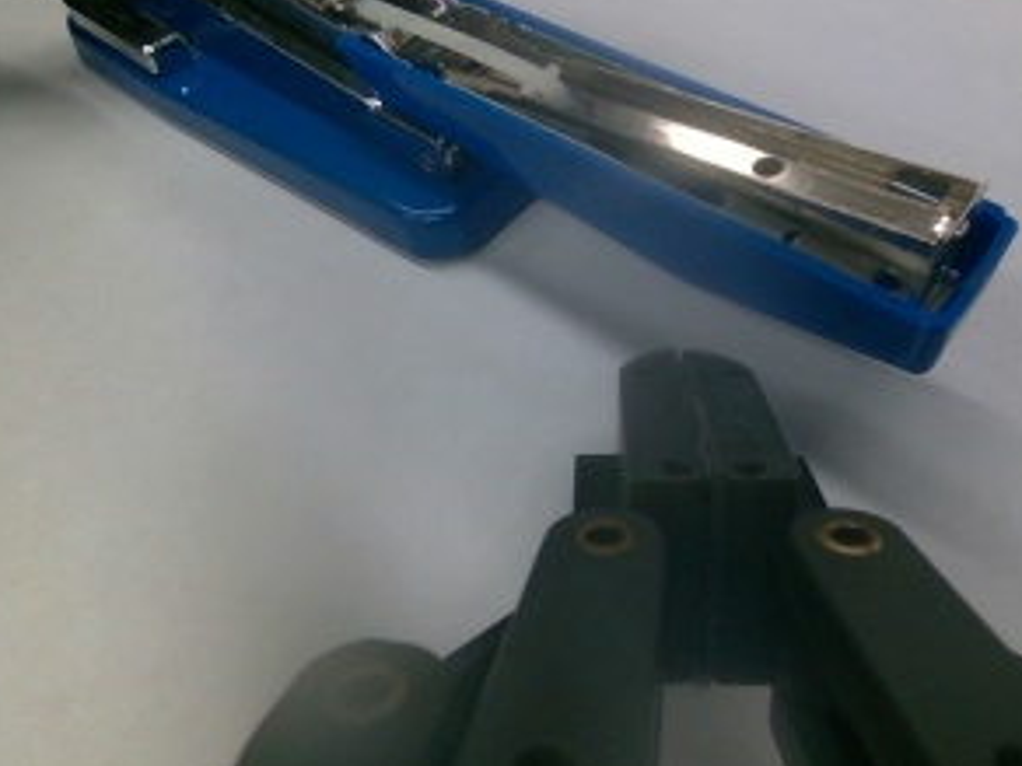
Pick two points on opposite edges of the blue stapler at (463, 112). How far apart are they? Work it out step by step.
True size ≈ 4.7 cm
Opposite edges: (411, 252), (504, 6)
Size in the image = sqrt((504 - 411)^2 + (252 - 6)^2) = 263 px
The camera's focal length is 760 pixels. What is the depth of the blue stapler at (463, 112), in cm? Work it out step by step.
Depth = focal length * true size / size in the image = 760 * 4.7 / 263 = 13.6 cm
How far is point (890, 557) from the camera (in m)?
0.07
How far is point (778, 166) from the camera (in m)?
0.10
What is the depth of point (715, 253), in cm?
10.8
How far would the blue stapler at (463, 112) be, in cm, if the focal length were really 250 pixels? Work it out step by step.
Depth = focal length * true size / size in the image = 250 * 4.7 / 263 = 4.5 cm
